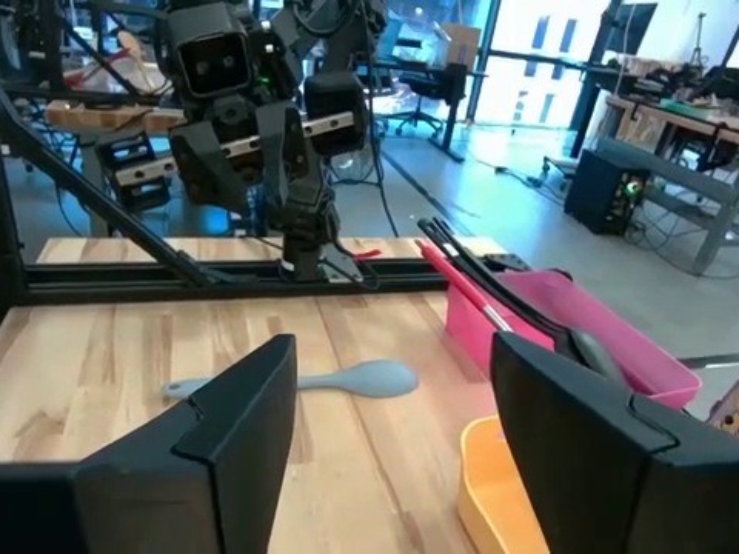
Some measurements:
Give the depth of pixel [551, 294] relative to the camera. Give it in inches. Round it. Around 29 in.
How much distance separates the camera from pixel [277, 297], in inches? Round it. Around 27 in.
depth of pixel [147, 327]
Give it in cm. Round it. Around 59 cm.
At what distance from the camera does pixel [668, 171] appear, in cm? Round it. Around 329 cm.
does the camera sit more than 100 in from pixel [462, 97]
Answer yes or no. Yes.
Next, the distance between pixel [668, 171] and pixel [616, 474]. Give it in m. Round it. Around 3.82 m.
